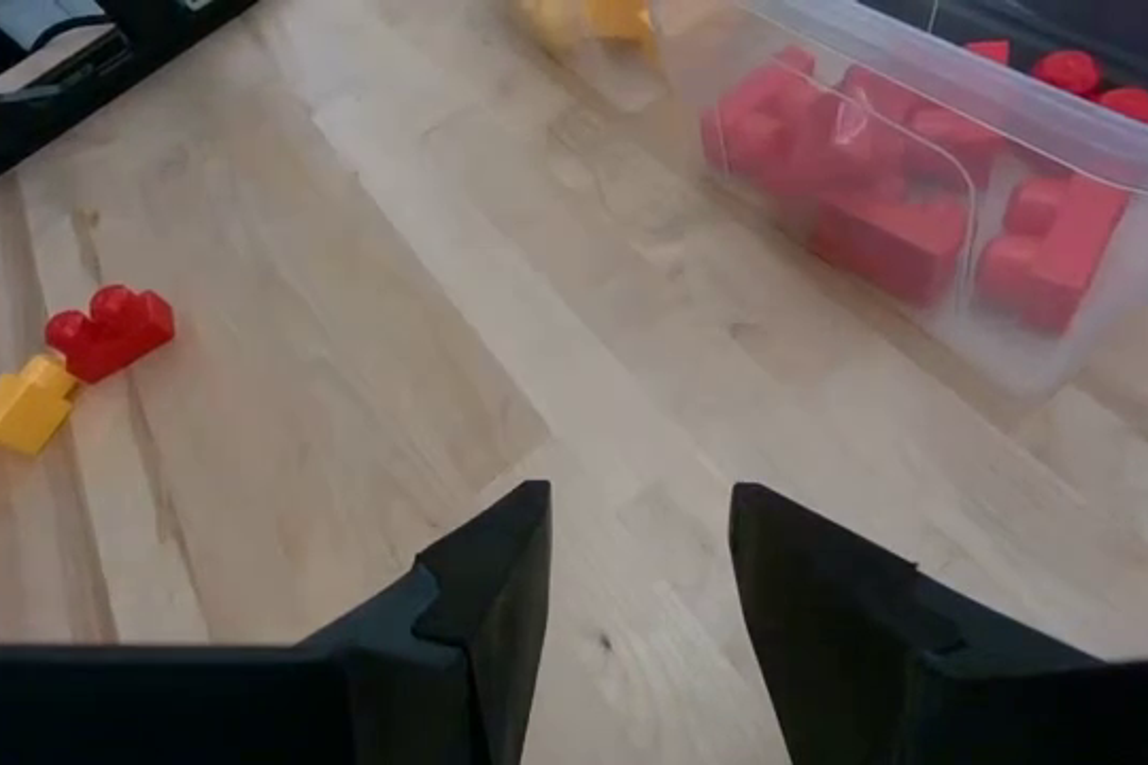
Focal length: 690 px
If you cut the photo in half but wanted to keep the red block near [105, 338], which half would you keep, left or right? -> Left.
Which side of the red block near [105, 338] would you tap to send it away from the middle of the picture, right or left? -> Right.
